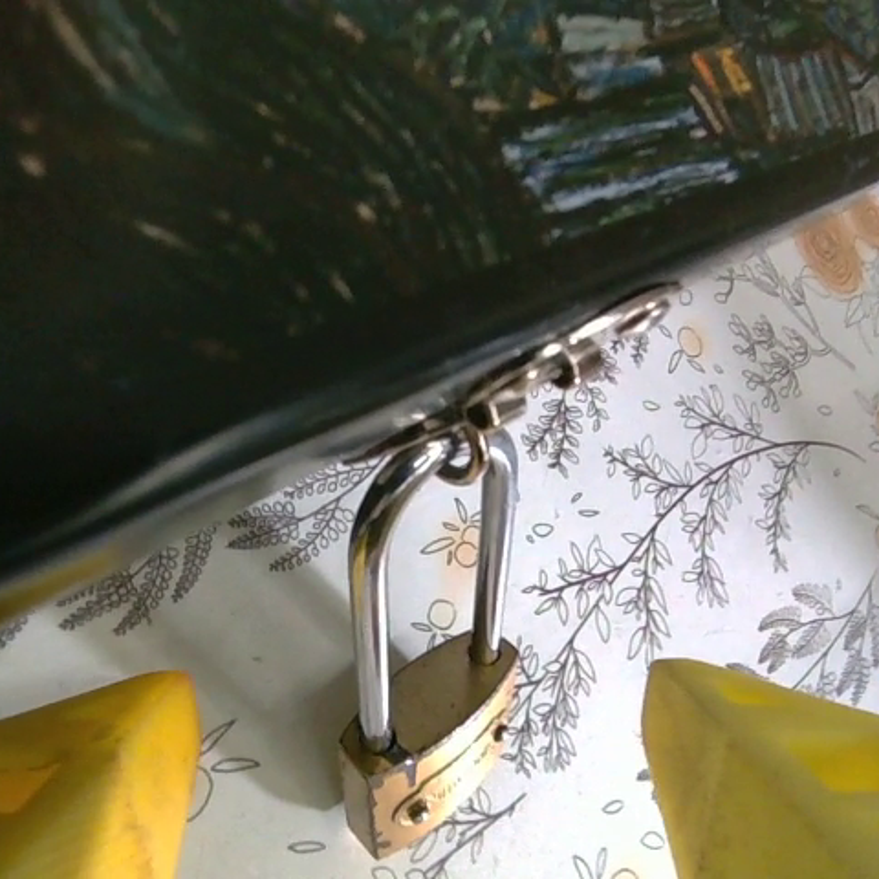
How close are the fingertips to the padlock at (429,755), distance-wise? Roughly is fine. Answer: 1 cm
